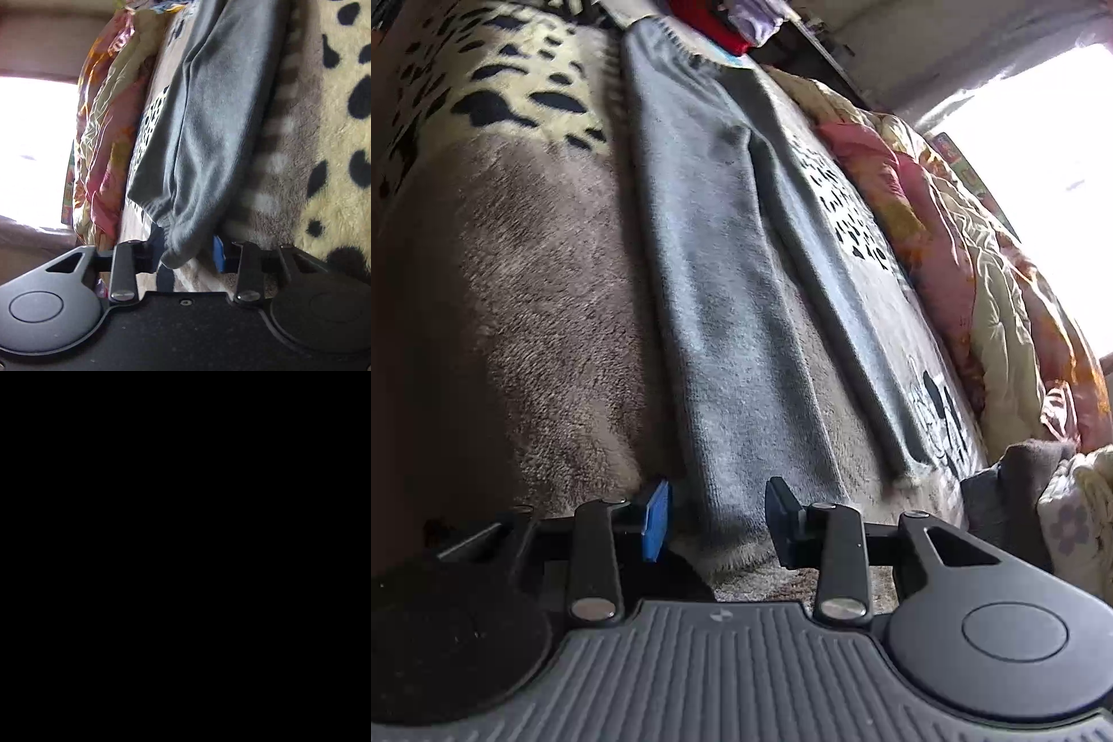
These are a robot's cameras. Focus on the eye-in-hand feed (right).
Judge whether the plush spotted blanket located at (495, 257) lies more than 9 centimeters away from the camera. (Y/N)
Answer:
Y
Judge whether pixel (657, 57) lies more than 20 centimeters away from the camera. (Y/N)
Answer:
Y
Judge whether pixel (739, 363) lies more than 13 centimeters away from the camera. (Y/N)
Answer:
Y
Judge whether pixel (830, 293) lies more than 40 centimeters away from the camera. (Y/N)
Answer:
N
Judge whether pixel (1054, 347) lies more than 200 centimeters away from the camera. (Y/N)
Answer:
N
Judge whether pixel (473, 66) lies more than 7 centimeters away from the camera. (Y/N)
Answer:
Y
